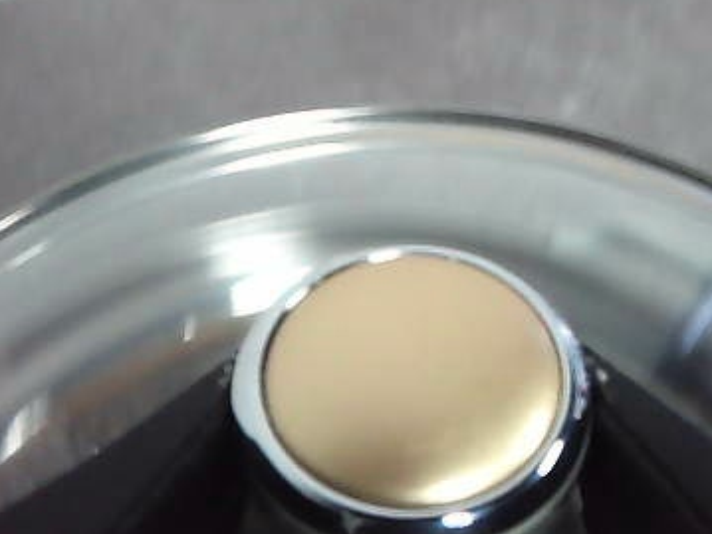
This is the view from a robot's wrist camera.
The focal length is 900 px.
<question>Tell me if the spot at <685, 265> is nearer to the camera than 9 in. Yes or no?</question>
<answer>yes</answer>
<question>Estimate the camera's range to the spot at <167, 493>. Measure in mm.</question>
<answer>94 mm</answer>
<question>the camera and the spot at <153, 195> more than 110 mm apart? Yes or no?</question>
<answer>yes</answer>
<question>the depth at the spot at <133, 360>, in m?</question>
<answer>0.182 m</answer>
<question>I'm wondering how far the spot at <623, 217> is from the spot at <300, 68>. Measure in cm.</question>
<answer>35.3 cm</answer>
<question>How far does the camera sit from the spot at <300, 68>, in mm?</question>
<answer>514 mm</answer>
